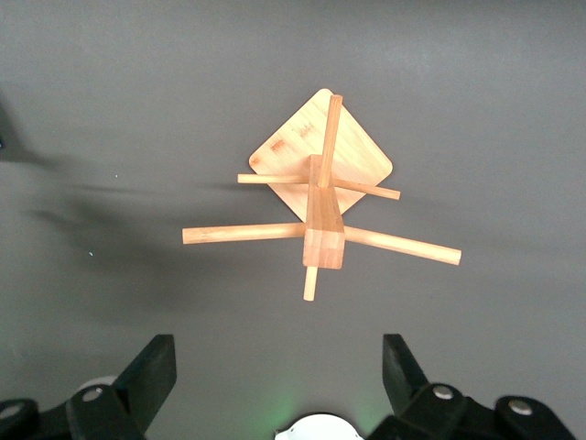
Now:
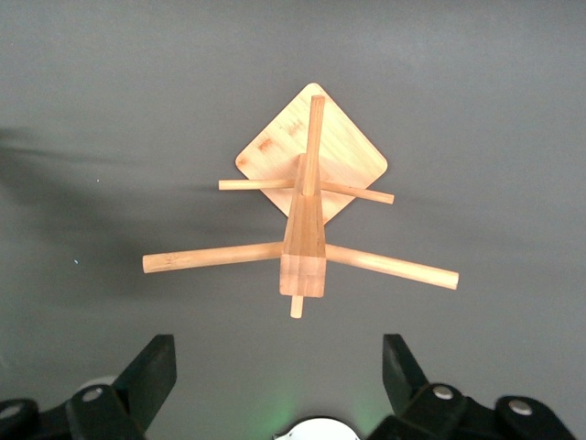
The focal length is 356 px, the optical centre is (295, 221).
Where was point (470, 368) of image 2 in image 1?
[468, 367]
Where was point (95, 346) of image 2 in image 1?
[105, 337]
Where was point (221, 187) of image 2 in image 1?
[240, 180]
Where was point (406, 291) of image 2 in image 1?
[407, 289]
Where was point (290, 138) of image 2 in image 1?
[301, 140]
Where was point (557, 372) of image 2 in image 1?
[552, 373]
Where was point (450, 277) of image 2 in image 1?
[454, 254]
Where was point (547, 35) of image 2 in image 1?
[543, 50]
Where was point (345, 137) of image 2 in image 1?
[353, 140]
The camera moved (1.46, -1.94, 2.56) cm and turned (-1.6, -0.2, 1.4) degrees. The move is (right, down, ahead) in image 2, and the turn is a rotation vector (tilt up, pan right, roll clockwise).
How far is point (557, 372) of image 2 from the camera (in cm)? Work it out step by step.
Match in image 1: (552, 373)
Lens distortion: small
Corrected for the turn = (552, 373) rotated by (1.6, 0.2, -1.4) degrees = (554, 355)
Disparity in y = 355 − 372 = -17 px
Pixels from centre = 355 − 221 = 134 px
Depth = (focal length × move down − pixels from centre × move ahead) ÷ disparity = (356 × (-1.94) − 134 × 2.56) ÷ (-17) = (-690.64 − 343.04) ÷ (-17) = -1033.68 ÷ (-17) = 60.8 cm
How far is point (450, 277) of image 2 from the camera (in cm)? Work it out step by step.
Match in image 1: (454, 254)
Lens distortion: small
Corrected for the turn = (454, 254) rotated by (1.6, 0.2, -1.4) degrees = (456, 240)
Disparity in y = 240 − 277 = -37 px
Pixels from centre = 240 − 221 = 19 px
Depth = (focal length × move down − pixels from centre × move ahead) ÷ disparity = (356 × (-1.94) − 19 × 2.56) ÷ (-37) = (-690.64 − 48.64) ÷ (-37) = -739.28 ÷ (-37) = 20.0 cm
